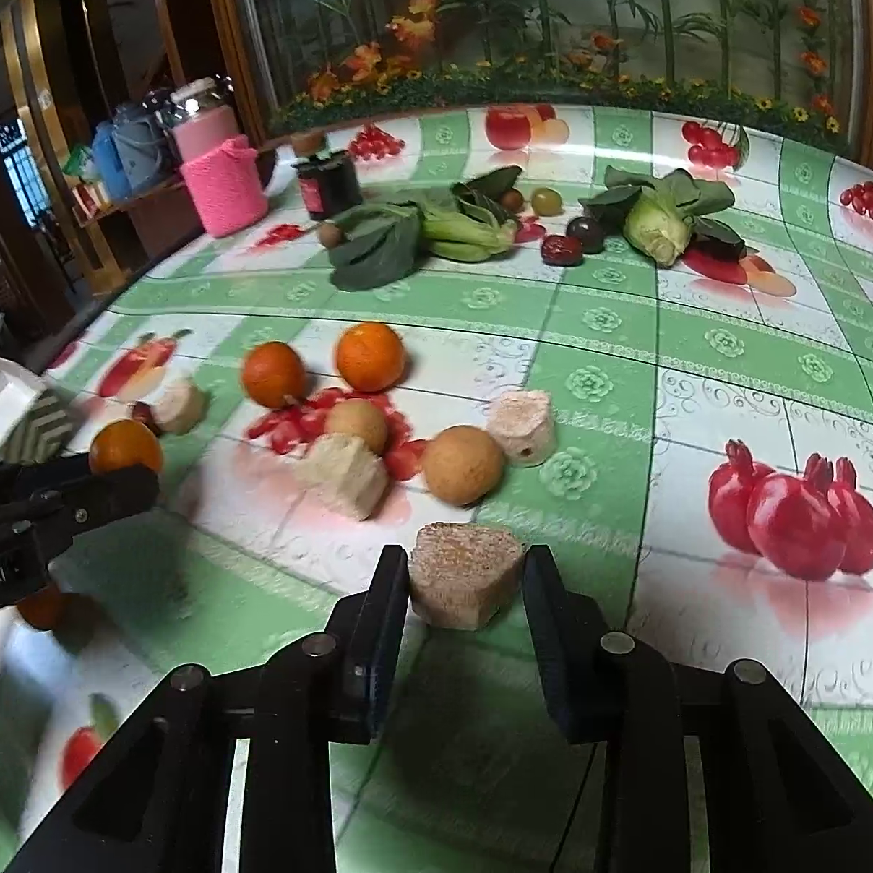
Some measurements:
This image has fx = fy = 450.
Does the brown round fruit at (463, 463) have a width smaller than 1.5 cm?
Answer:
No.
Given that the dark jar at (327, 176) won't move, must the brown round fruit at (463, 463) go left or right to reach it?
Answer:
Left.
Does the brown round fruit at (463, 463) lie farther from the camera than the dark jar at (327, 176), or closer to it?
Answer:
Closer.
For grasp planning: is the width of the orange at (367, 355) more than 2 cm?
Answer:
Yes.
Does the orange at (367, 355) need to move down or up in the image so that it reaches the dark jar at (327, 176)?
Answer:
Up.
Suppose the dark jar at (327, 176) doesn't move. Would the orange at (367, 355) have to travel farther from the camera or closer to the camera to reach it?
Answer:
Farther.
